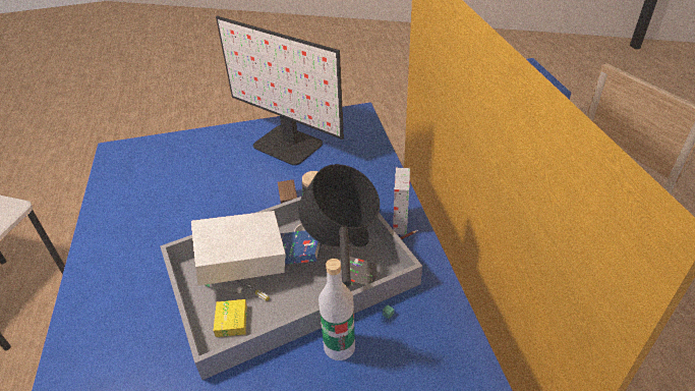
* **line length the box at (237, 247) to the monitor at (284, 86):** 2.1 feet.
* **range delta the monitor at (284, 86) minus the spot at pixel (532, 145):** 1.6 feet.
* **closer one (the spot at pixel (499, 255), the spot at pixel (240, 72)):** The spot at pixel (499, 255).
* **the pot at (342, 206) camera range:** 4.9 feet.
* **camera-to-spot at pixel (229, 301) distance:** 4.4 feet.
* **the spot at pixel (239, 305) observed depth:** 4.3 feet.
* **the box at (237, 247) range from camera:** 4.3 feet.
